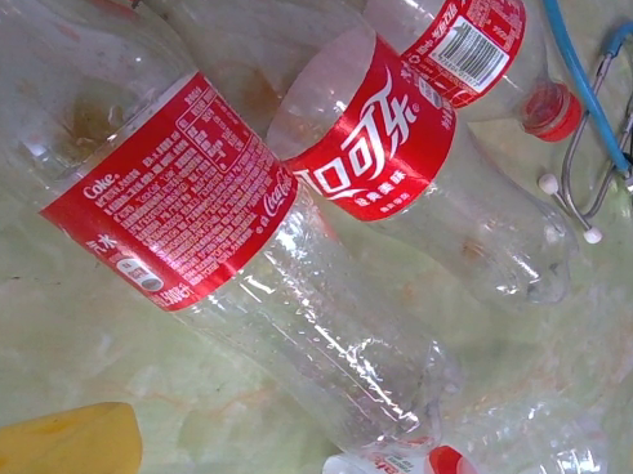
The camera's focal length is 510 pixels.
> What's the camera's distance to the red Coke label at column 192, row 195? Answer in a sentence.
The camera's distance to the red Coke label at column 192, row 195 comes out to 13.4 centimeters.
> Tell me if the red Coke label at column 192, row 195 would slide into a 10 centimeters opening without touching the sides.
Yep.
